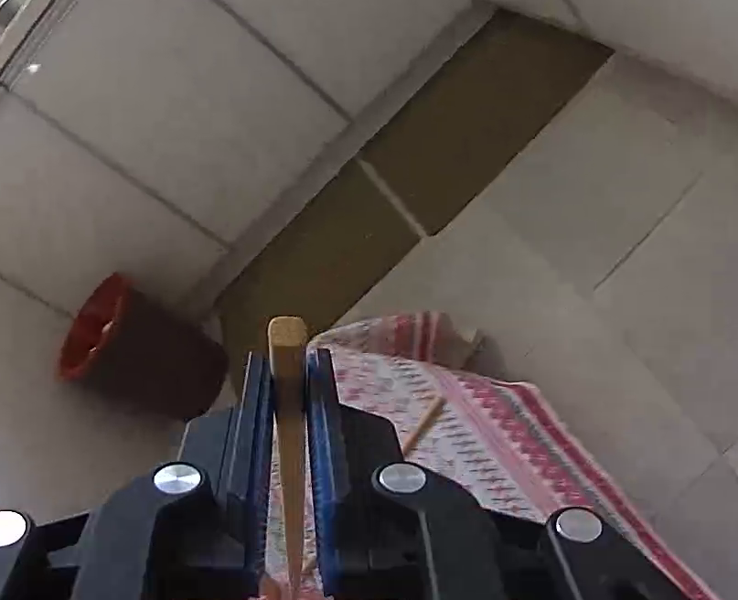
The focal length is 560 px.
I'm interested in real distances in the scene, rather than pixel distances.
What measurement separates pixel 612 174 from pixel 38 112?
1.060 m

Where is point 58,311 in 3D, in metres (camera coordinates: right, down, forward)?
(-0.753, 0.044, 1.230)

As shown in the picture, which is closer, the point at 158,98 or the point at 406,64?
the point at 158,98

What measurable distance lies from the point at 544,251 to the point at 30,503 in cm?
94.5

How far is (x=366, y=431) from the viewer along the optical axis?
97 mm

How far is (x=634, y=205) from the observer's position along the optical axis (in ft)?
2.452

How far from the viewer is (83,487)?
93.8cm

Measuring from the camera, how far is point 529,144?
941 mm

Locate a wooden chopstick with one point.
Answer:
(289,431)

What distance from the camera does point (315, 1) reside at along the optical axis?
1.010 metres

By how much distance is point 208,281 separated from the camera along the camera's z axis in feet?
4.371

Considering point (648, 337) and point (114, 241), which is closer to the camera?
point (648, 337)

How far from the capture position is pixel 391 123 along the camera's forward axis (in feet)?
4.112

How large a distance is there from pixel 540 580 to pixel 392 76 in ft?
4.032

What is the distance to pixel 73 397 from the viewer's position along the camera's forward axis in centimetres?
108.7

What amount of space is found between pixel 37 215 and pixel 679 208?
1218 mm

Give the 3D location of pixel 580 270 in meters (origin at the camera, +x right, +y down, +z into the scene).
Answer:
(0.304, -0.036, 0.768)

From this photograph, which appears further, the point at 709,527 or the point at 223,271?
the point at 223,271
